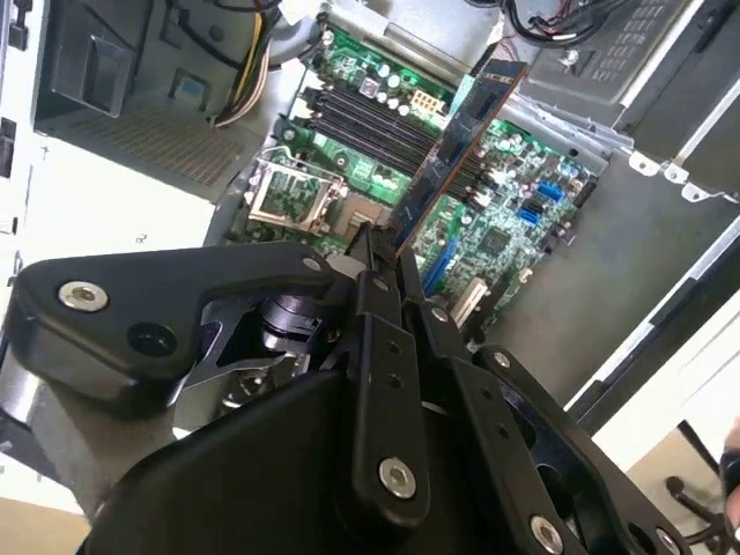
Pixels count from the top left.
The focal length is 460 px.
the surface at [526, 170] distance from lens ... 363 millimetres
camera range to the surface at [399, 411] ... 76 millimetres
the surface at [51, 250] depth (from camera) ... 226 millimetres
depth difference (the surface at [86, 109] farther than the surface at [134, 398]) ... 177 millimetres
the surface at [261, 231] z-depth ... 377 millimetres
dist the surface at [201, 197] to the surface at [134, 398] ... 170 millimetres
the surface at [201, 197] depth ... 218 millimetres
